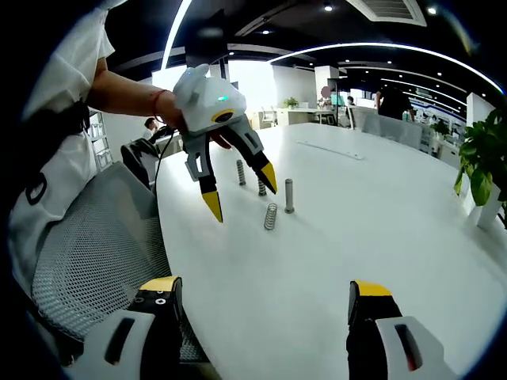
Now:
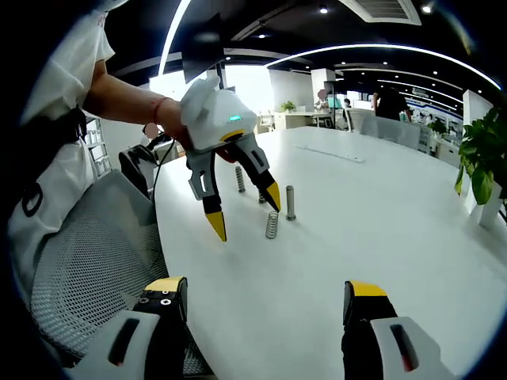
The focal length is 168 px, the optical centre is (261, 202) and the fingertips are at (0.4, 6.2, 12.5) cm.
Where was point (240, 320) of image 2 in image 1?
[237, 313]
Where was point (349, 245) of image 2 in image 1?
[348, 241]
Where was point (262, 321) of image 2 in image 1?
[259, 315]
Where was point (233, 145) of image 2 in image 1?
[227, 128]
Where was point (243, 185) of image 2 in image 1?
[244, 178]
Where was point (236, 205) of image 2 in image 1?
[235, 196]
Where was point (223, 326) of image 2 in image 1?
[221, 320]
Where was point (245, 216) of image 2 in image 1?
[244, 207]
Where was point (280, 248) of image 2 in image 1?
[278, 242]
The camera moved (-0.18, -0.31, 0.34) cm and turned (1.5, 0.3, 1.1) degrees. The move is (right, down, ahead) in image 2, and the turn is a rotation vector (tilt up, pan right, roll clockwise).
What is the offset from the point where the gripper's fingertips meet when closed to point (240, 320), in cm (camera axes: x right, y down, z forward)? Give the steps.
Same point in image 1: (237, 313)
Lens distortion: too large to triangulate
Depth ≈ 14.1 cm
Right of the camera ≈ -2.2 cm
Down from the camera ≈ 12.1 cm
From the fingertips = (right, down, depth) - fingertips = (-2.2, 12.1, 14.1) - (0.4, 6.2, 12.5) = (-2.6, 5.9, 1.6) cm
Is that point where the fingertips would close? no
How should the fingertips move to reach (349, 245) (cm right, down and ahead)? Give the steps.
Same point in image 1: (348, 241)
Lens distortion: too large to triangulate
Depth ≈ 20.7 cm
Right of the camera ≈ 12.4 cm
Down from the camera ≈ 6.1 cm
From the fingertips = (right, down, depth) - fingertips = (12.4, 6.1, 20.7) - (0.4, 6.2, 12.5) = (12.0, -0.1, 8.2) cm
Is that point where the fingertips would close? no
